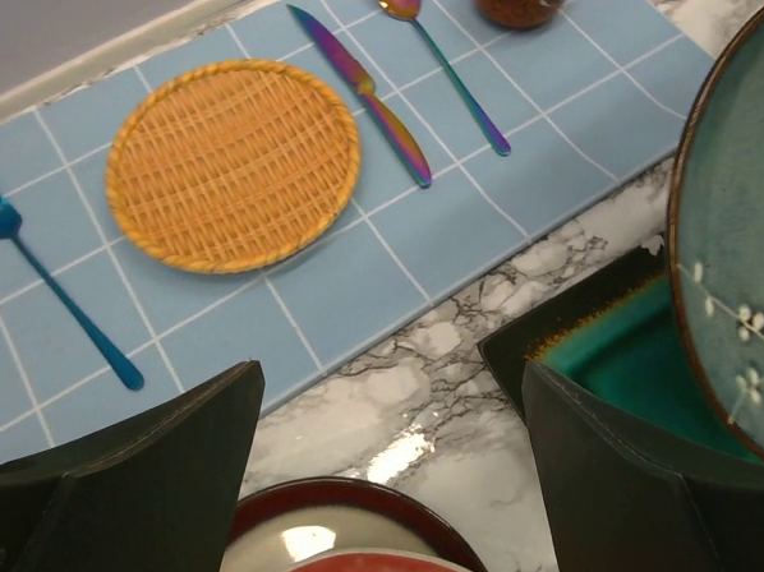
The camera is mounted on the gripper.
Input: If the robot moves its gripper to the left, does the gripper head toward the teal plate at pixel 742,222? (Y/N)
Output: N
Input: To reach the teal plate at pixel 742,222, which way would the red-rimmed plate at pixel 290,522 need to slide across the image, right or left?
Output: right
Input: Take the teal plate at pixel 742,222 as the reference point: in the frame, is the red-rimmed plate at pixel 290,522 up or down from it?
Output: down
